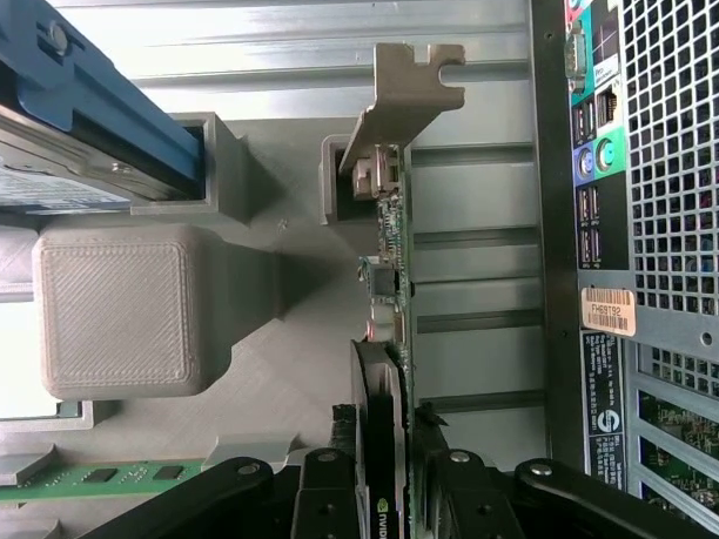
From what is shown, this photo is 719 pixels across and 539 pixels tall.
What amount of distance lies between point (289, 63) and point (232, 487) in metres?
0.191

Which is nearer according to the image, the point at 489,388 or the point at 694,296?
the point at 694,296

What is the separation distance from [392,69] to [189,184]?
0.100 metres

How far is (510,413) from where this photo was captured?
221 millimetres

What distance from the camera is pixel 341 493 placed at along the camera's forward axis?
3.40 inches

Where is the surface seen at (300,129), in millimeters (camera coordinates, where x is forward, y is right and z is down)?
(215, -27, -65)

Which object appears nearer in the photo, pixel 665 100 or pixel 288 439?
pixel 665 100

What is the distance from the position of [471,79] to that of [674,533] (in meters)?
0.199

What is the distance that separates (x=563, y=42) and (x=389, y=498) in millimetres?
198

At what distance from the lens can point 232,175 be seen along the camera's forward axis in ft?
0.626

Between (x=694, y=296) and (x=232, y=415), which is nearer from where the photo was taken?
(x=694, y=296)

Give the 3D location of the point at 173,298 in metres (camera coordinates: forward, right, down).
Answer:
(0.073, -0.029, 0.005)

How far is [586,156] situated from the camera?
192mm

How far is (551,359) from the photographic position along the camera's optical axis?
0.208 meters

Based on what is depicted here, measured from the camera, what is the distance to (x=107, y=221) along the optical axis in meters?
0.209

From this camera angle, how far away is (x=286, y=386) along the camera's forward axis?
0.705 feet

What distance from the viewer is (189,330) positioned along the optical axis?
74mm
